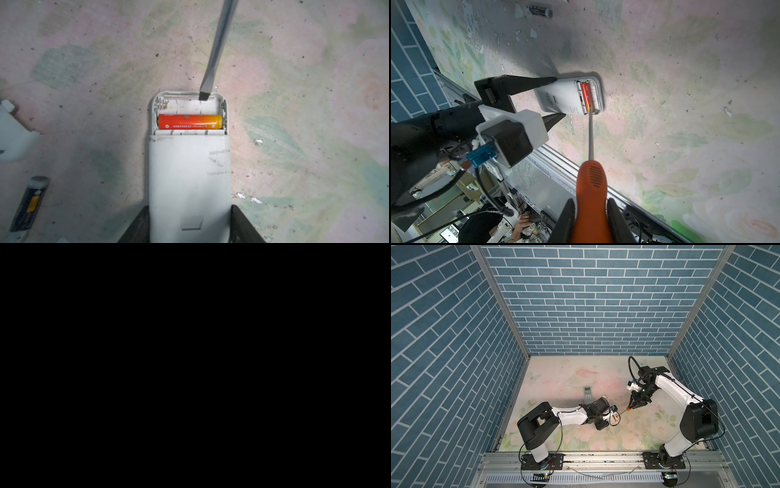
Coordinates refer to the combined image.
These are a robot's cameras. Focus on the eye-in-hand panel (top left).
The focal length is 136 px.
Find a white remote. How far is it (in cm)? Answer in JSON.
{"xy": [189, 168], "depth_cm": 8.6}
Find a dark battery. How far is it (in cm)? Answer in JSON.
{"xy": [29, 202], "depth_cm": 9.4}
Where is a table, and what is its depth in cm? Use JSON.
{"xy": [295, 105], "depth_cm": 10.7}
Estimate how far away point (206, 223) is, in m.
0.086
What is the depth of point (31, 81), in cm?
10.4
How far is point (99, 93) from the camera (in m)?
0.105
